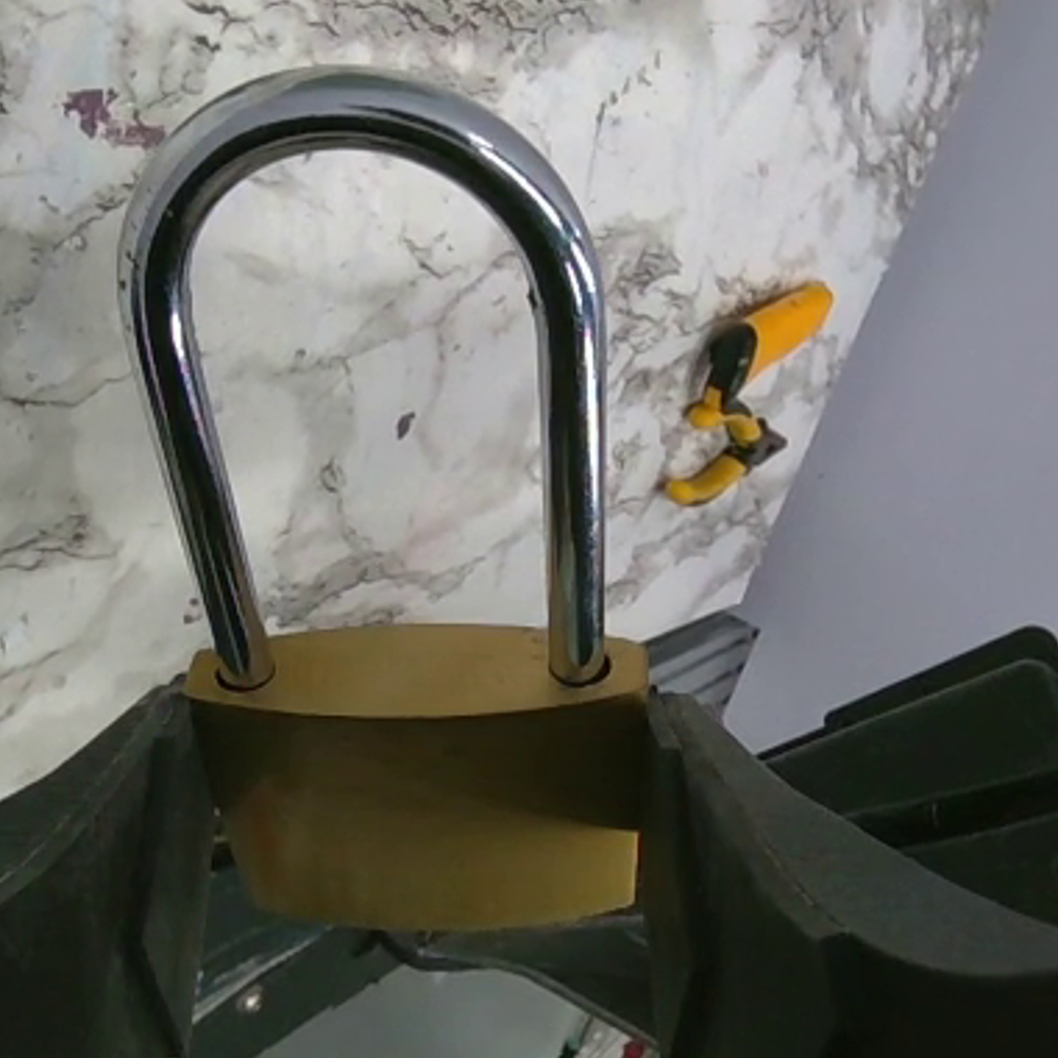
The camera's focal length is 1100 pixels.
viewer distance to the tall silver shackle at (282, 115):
9.6 cm
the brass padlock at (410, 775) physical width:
4.5 cm
